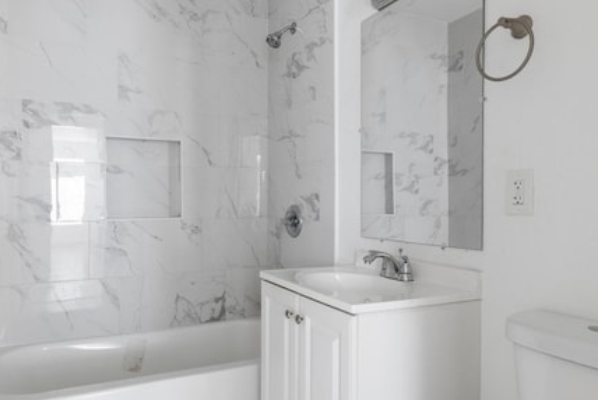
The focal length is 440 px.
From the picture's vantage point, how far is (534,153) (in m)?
1.31

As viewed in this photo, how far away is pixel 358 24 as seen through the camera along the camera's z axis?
2.07 meters

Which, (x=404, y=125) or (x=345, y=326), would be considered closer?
(x=345, y=326)

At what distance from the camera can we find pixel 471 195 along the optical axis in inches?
59.2

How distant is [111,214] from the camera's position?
2.42m

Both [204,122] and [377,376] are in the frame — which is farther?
[204,122]

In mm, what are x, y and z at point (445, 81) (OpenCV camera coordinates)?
(513, -419, 1627)

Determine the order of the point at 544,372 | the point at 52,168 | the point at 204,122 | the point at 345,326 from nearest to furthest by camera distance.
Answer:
the point at 544,372 < the point at 345,326 < the point at 52,168 < the point at 204,122

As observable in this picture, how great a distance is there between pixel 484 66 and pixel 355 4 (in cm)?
84

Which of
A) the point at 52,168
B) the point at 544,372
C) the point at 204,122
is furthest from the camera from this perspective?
the point at 204,122

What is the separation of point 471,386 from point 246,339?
1.47 m

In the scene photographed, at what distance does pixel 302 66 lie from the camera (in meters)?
2.46

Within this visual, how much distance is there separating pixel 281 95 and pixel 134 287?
55.7 inches

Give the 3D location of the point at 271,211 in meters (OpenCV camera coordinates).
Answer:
(-0.18, 0.08, 2.79)

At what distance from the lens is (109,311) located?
237 cm

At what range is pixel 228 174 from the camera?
2720 millimetres

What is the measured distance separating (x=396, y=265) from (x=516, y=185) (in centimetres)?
52

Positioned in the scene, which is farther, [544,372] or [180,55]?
[180,55]

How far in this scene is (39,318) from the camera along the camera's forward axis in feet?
7.18

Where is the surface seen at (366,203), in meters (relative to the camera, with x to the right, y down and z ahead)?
(0.30, 0.02, 2.02)

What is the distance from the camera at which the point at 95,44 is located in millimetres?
2342

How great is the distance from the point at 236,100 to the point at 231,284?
1149mm

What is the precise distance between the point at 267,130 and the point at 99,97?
3.32ft
